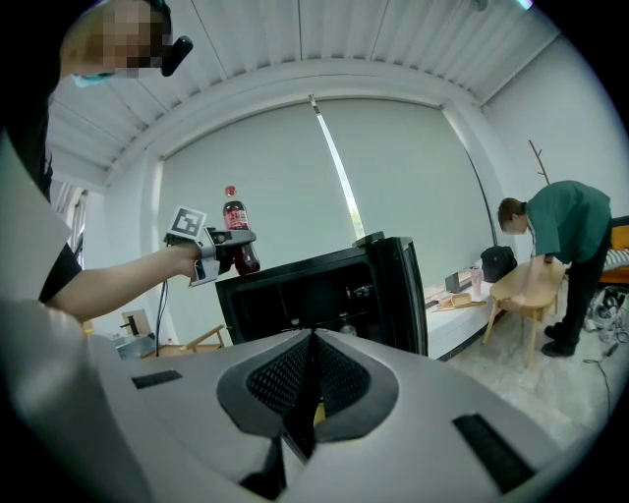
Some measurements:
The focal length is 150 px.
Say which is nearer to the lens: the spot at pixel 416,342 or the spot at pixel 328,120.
the spot at pixel 416,342
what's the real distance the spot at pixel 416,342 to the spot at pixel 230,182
1449 millimetres
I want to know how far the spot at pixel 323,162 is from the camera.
1099 millimetres
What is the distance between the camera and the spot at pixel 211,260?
279 millimetres
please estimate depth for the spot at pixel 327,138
1112 millimetres
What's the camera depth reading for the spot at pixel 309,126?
1119 millimetres
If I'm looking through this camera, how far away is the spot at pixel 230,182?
1075 millimetres
